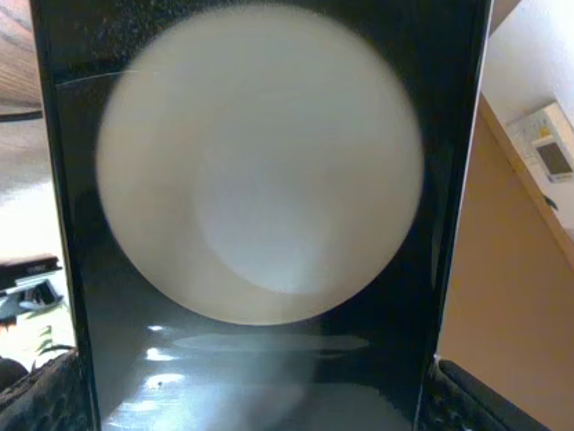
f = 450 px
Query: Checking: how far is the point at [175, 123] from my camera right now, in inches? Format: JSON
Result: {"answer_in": 2.9}
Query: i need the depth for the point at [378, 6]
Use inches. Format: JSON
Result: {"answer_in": 2.8}
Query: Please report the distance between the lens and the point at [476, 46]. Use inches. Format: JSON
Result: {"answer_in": 2.9}
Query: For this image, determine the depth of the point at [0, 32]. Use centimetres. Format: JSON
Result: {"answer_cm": 18.1}
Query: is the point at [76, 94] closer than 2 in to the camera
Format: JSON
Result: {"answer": false}
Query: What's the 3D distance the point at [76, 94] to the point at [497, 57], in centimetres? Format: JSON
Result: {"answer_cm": 82.3}
